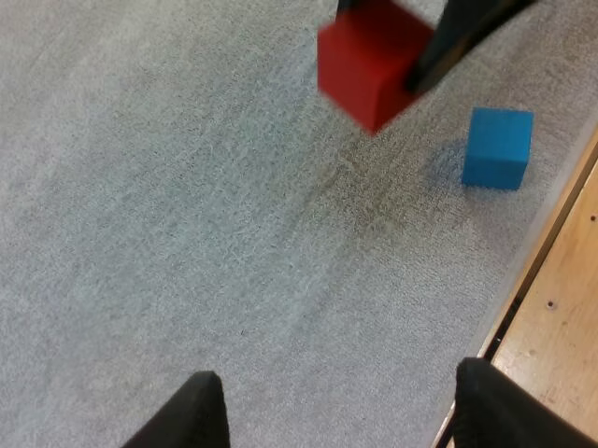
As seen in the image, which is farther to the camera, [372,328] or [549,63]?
[549,63]

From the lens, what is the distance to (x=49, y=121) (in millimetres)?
502

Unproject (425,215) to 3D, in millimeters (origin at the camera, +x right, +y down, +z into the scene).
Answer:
(83, -14, 410)

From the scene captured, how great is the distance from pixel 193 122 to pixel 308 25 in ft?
0.43

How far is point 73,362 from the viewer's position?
41.5 centimetres

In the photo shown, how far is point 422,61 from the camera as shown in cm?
23.3

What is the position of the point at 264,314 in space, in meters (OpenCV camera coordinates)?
(-0.033, 0.057, 0.403)

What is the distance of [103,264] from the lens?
0.44m

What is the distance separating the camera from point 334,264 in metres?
0.41

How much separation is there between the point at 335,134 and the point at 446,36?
23.1cm

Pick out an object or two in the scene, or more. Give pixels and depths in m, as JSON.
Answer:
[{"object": "small blue cube", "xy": [499, 147], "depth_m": 0.379}, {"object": "small red cube", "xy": [372, 60], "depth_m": 0.237}]

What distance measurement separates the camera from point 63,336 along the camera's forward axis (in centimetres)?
42.4

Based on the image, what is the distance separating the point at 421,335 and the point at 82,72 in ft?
1.24

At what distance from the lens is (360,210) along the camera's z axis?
420mm

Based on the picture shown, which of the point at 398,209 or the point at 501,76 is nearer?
the point at 398,209

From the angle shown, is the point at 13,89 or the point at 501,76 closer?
the point at 501,76

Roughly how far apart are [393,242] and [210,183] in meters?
0.15

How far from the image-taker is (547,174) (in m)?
0.41
